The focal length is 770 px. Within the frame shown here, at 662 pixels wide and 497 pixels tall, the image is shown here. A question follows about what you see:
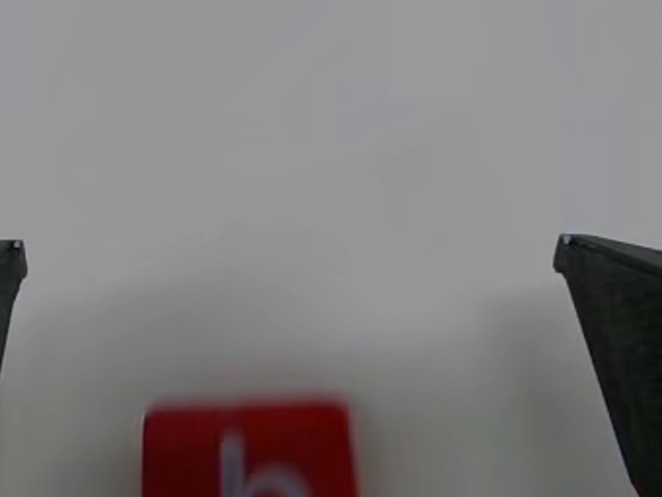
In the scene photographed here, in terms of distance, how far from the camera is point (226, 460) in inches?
4.51

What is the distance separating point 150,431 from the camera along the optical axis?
0.115m

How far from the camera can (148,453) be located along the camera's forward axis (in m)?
0.113

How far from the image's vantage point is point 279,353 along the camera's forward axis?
0.135m

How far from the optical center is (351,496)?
4.57 inches

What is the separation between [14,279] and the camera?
96 mm

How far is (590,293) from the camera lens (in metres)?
0.103
